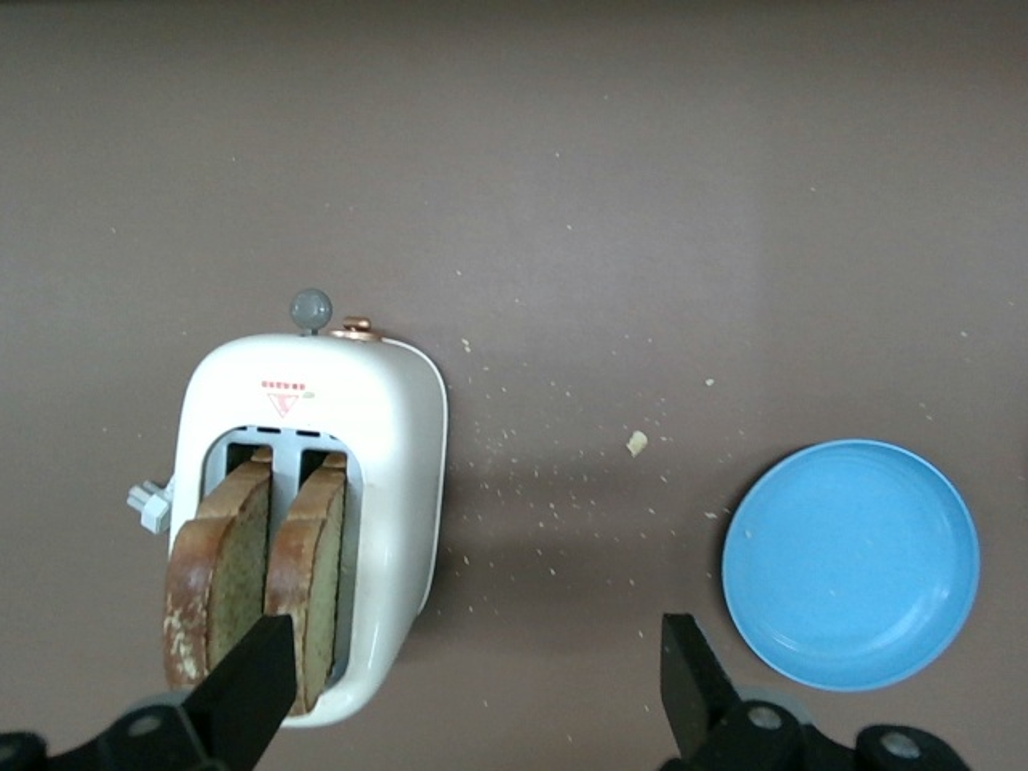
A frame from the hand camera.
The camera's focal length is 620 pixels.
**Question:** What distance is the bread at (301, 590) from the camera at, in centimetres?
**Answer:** Around 26.9 centimetres.

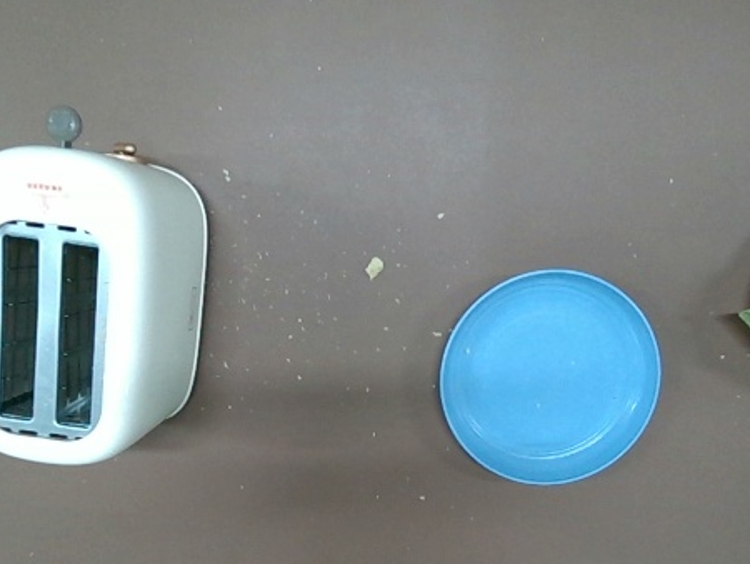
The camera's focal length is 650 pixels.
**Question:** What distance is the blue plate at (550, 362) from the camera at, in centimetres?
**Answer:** Around 59.8 centimetres.

